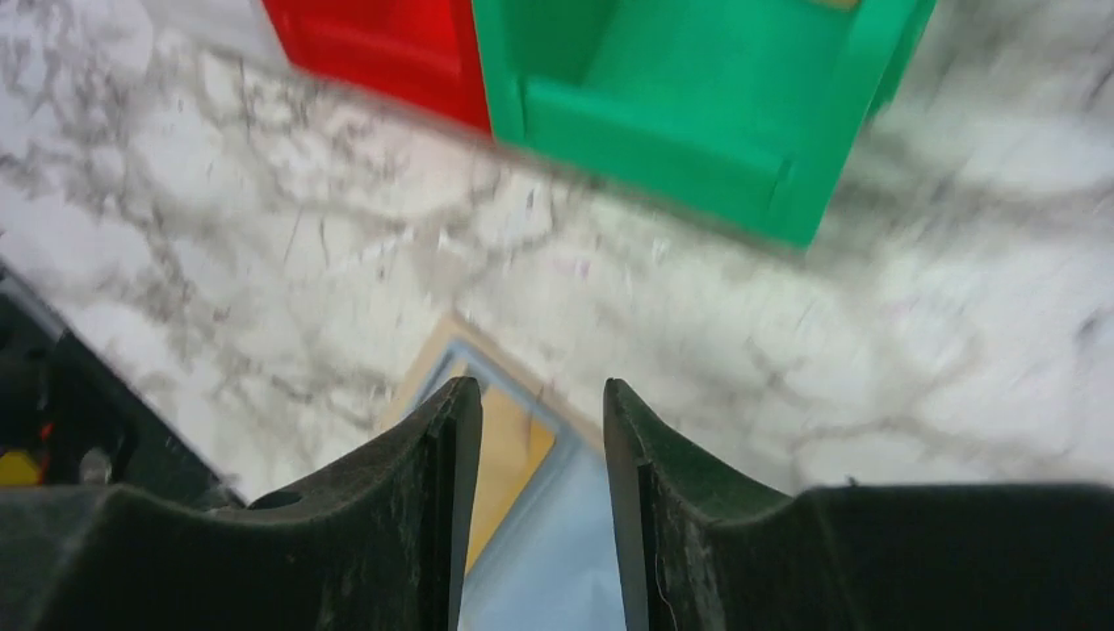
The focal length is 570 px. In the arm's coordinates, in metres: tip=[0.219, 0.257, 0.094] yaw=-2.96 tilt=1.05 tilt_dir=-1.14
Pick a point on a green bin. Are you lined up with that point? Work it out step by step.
Green bin: pixel (706, 99)
Spot straight below the gripper: (631, 390)
Offset right in the image ≈ 0.035 m
Offset up in the image ≈ 0.108 m
Image right, in the arm's axes = (cos(yaw), sin(yaw)) = (cos(-2.96), sin(-2.96)) = (-0.984, -0.181)
Image up, in the arm's axes = (-sin(yaw), cos(yaw)) = (0.181, -0.984)
Move = offset right · image right + offset up · image up = 0.035 · (-0.984, -0.181) + 0.108 · (0.181, -0.984) = (-0.015, -0.113) m
New position = tip + move = (0.219, 0.257) + (-0.015, -0.113) = (0.204, 0.144) m
Length of the move = √((-0.015)² + (-0.113)²) = 0.114 m
Lined up (within 0.02 m)? 0.114 ≥ 0.02, so no
